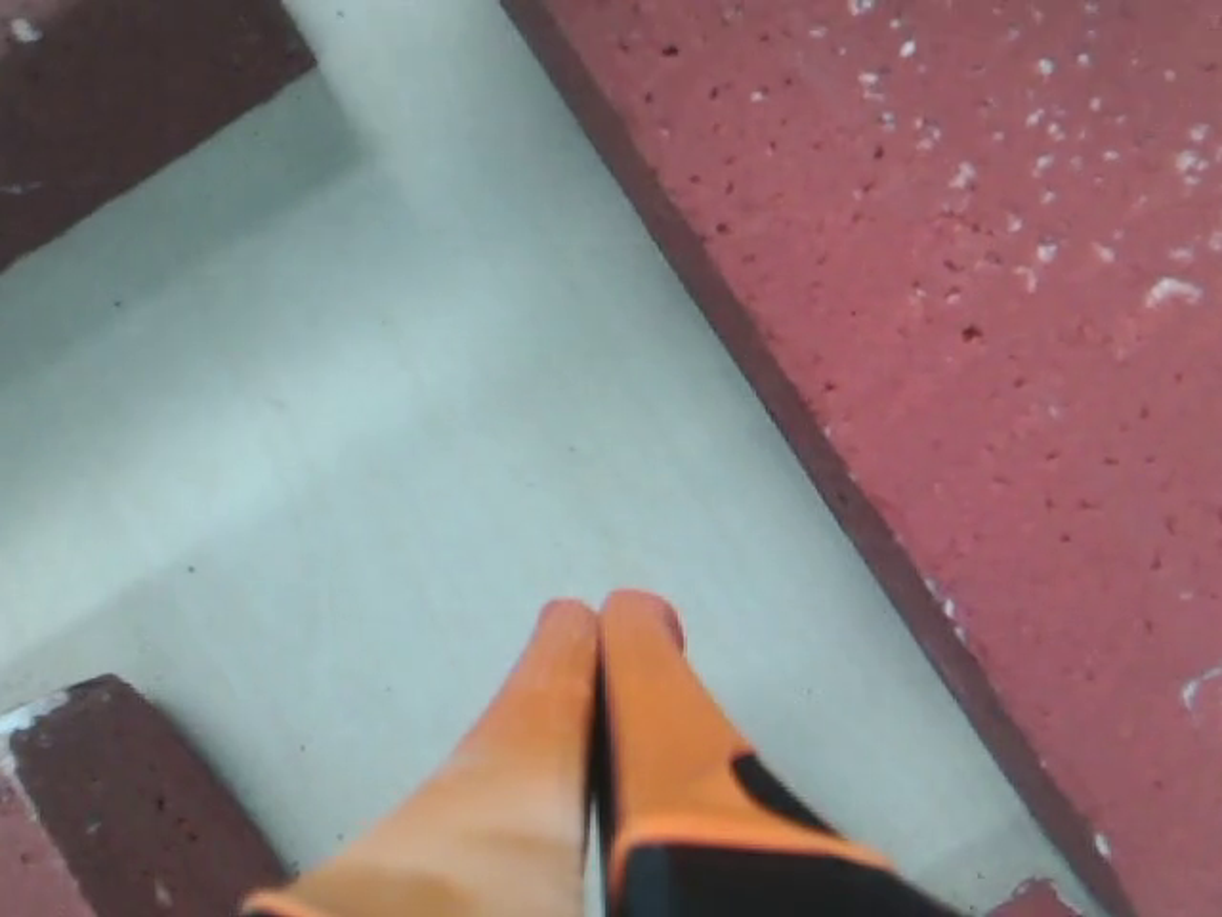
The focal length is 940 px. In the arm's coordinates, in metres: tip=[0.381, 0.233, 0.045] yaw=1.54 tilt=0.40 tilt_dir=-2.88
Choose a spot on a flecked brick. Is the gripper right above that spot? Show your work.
Flecked brick: at (111, 85)
Going straight down, the gripper lands at: (636, 594)
Offset right in the picture: about -0.088 m
Offset up in the picture: about 0.087 m
Picture right, in the arm's axes = (cos(yaw), sin(yaw)) = (cos(1.54), sin(1.54)) = (0.031, 1.000)
Picture up, in the arm's axes = (-sin(yaw), cos(yaw)) = (-1.000, 0.031)
Move = offset right * picture right + offset up * picture up = -0.088 * (0.031, 1.000) + 0.087 * (-1.000, 0.031) = (-0.090, -0.085) m
New position = tip + move = (0.381, 0.233) + (-0.090, -0.085) = (0.291, 0.148) m
Distance to move = sqrt((-0.090)^2 + (-0.085)^2) = 0.124 m
Lined up (within 0.02 m)? 0.124 >= 0.02, so no
